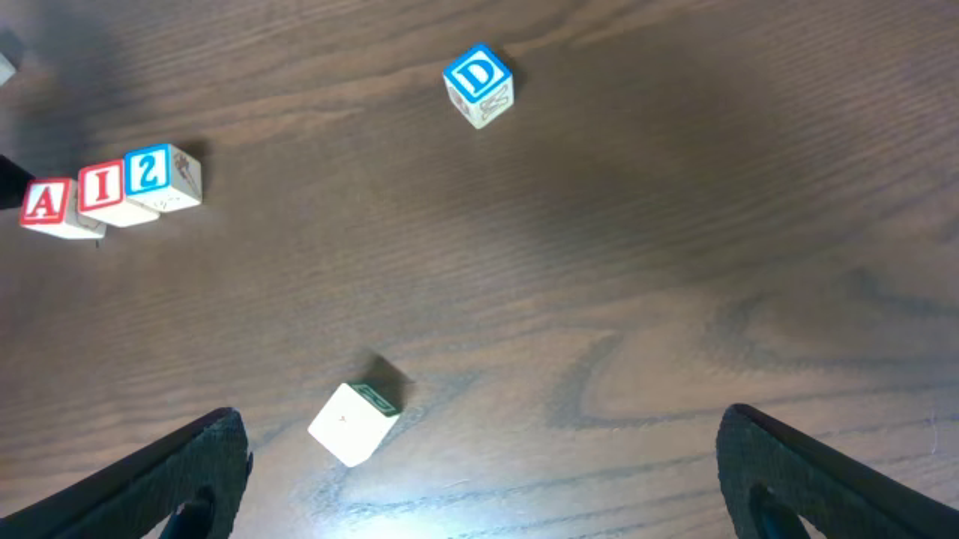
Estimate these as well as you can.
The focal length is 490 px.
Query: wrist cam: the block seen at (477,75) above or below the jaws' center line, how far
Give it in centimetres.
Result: 5.6 up
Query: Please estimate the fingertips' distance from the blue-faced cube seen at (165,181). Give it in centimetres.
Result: 27.6
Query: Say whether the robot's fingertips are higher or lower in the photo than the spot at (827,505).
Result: higher
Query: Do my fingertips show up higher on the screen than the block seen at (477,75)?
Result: no
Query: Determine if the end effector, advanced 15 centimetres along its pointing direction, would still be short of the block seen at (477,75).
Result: yes
